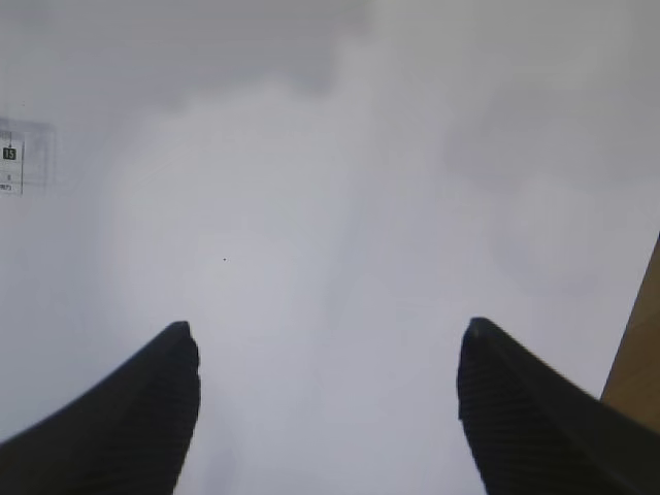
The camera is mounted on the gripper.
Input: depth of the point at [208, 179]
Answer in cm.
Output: 26.1 centimeters
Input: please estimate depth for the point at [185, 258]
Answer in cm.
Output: 26.8 centimeters
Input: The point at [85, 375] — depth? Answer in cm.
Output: 26.9 centimeters
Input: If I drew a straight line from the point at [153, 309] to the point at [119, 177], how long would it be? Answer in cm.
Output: 7.1 centimeters
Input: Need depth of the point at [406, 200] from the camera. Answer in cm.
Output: 28.9 centimeters
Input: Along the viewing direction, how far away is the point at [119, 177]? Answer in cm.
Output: 25.2 centimeters
